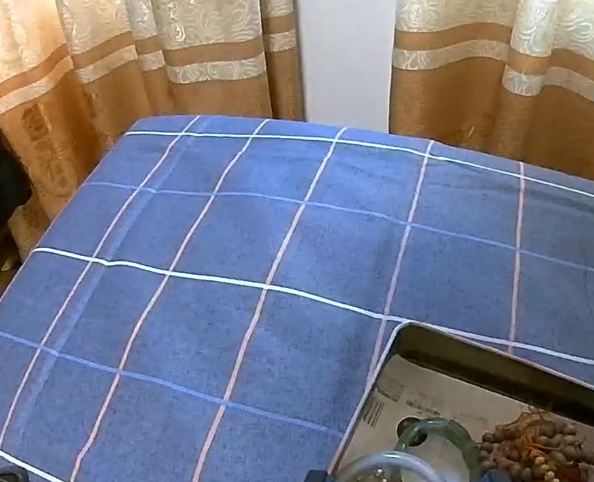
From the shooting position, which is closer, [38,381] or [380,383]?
[380,383]

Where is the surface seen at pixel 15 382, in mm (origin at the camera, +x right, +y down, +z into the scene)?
(-235, 95, 334)

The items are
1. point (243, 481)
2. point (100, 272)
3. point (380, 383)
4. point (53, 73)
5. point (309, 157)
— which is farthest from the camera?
point (53, 73)

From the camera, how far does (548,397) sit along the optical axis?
0.256 metres

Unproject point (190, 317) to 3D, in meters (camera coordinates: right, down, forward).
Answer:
(-0.080, 0.053, 0.350)

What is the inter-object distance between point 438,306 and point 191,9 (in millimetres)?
591

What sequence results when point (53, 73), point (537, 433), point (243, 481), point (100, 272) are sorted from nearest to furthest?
point (537, 433) → point (243, 481) → point (100, 272) → point (53, 73)

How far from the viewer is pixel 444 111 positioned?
768 millimetres

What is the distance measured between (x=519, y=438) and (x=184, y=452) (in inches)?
8.04

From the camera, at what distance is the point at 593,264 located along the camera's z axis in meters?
0.340

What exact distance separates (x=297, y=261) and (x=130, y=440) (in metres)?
0.179

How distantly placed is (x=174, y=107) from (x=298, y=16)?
26.4cm

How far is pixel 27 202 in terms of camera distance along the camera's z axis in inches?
39.90

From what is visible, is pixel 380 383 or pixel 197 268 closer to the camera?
pixel 380 383

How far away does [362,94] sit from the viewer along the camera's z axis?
0.887 m

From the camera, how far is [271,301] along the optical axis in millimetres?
349

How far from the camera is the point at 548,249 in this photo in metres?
0.355

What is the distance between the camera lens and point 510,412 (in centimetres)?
26.5

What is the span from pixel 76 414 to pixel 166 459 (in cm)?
8.5

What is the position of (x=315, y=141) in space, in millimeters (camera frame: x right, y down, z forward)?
(15, -99, 474)

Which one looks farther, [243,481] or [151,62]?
[151,62]

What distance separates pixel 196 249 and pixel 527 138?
0.571 metres

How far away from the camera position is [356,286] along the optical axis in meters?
0.349
